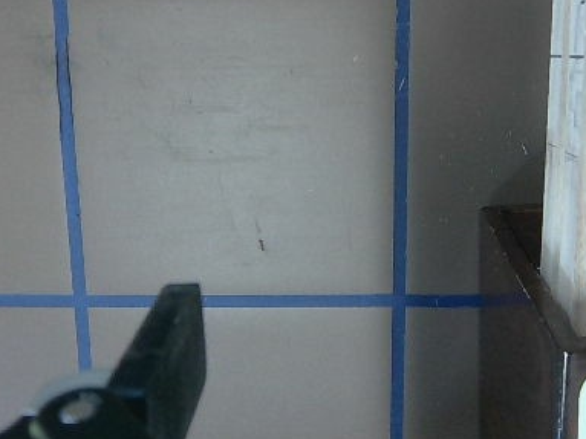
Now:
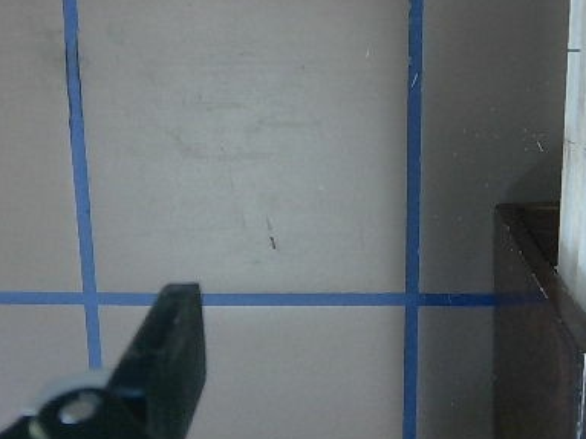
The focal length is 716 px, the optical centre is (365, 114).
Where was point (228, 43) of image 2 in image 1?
[218, 48]
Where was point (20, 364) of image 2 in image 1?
[10, 366]
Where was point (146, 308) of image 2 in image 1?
[138, 309]
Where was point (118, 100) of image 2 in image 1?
[108, 104]
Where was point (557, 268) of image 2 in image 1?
[540, 269]
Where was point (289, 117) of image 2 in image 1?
[278, 120]
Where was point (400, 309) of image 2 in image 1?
[387, 310]
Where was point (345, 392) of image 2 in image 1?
[333, 392]
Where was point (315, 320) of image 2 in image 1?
[304, 321]
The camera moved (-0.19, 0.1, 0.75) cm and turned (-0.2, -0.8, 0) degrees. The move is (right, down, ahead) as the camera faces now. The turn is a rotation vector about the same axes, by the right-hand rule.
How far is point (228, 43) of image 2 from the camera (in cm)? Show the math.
In image 1: (218, 48)
Lens distortion: small
Without the rotation = (218, 48) rotated by (0.2, 0.8, 0) degrees = (228, 46)
Disparity in y = 46 - 43 = 3 px, too small to triangulate
Estimated depth ≈ 49.4 cm
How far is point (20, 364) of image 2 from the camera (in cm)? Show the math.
In image 1: (10, 366)
Lens distortion: small
Without the rotation = (10, 366) rotated by (0.2, 0.8, 0) degrees = (23, 361)
Disparity in x = 23 - 20 = 3 px, too small to triangulate
Estimated depth ≈ 53.8 cm
